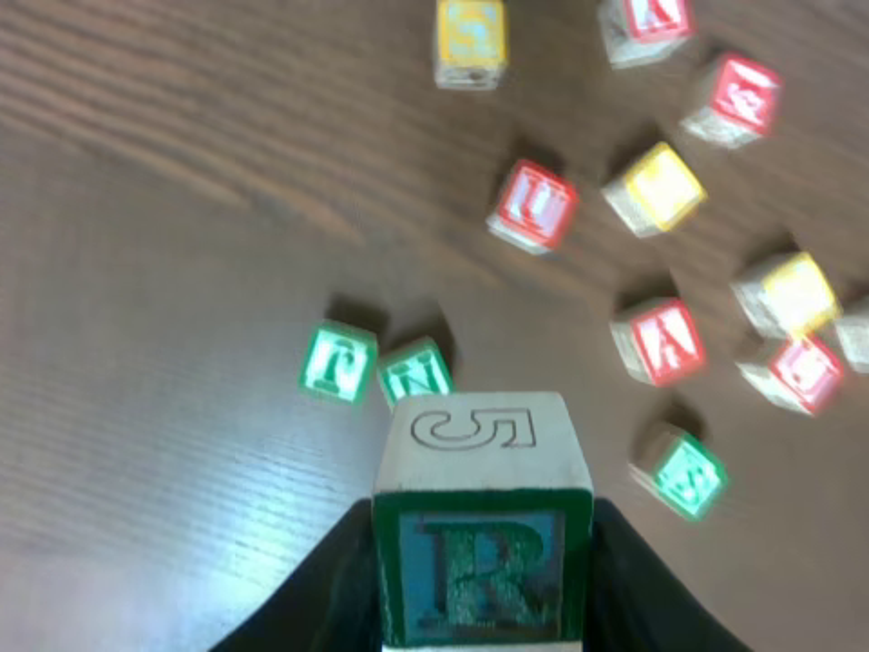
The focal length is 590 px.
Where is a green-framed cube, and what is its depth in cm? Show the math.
Location: (486, 480)
Edges: (373, 522), (591, 522)
Size in pixels = 591 - 373 = 218 px
Physical size ≈ 2.9 cm
Distance = focal length × physical size / size in pixels = 590 × 2.9 / 218 = 7.8 cm
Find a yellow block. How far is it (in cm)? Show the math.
Location: (473, 37)
Edges: (439, 33), (506, 33)
Size in pixels = 506 - 439 = 67 px
Physical size ≈ 3.1 cm
Distance = focal length × physical size / size in pixels = 590 × 3.1 / 67 = 27.3 cm
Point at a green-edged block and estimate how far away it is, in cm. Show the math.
Location: (344, 346)
Edges: (328, 397), (351, 329)
Size in pixels = √((351 - 328)² + (397 - 329)²) = 72 px
Physical size ≈ 3.3 cm
Distance = focal length × physical size / size in pixels = 590 × 3.3 / 72 = 27.0 cm
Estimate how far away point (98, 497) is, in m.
0.283
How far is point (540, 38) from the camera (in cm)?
30.3
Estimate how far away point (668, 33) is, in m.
0.282
